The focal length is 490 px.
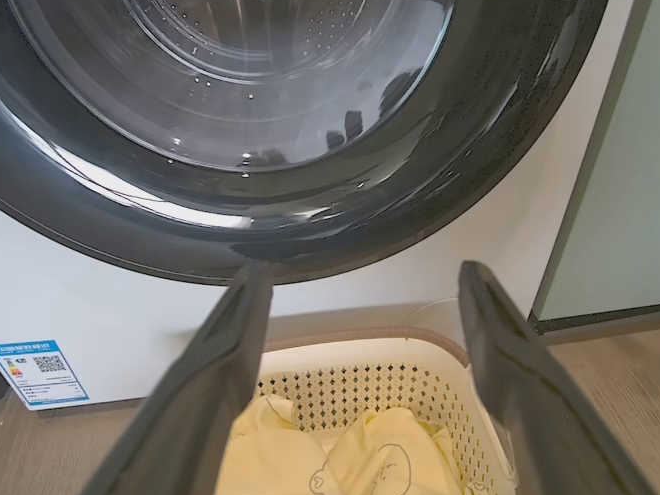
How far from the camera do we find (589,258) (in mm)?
530

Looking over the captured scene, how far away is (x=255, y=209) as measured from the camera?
1.326 ft

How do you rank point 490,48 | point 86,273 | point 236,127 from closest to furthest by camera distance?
1. point 490,48
2. point 236,127
3. point 86,273

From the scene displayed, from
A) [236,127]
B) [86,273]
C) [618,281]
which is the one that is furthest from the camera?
[618,281]

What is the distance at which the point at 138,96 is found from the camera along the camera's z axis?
374 millimetres

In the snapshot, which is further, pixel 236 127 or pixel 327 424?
pixel 327 424

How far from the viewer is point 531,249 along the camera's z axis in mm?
509

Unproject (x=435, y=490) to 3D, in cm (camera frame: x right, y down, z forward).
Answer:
(9.6, 22.0, 45.3)

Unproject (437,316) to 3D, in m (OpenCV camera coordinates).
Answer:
(0.124, 0.079, 0.563)

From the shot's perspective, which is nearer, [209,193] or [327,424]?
[209,193]

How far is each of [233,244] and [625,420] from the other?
51.6 centimetres

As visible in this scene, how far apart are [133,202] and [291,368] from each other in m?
0.23

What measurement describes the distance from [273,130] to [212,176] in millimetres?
61

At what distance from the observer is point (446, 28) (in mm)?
331

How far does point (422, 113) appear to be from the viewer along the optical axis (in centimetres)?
36.5

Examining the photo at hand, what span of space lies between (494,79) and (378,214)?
139mm

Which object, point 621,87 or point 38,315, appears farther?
point 38,315

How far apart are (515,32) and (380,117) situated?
11.5cm

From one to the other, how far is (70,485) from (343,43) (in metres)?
0.54

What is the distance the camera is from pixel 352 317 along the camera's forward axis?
1.787 ft

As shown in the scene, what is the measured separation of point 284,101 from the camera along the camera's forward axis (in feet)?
1.25

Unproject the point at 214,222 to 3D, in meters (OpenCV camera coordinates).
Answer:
(-0.092, -0.020, 0.406)

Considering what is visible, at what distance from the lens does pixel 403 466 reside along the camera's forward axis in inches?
18.77
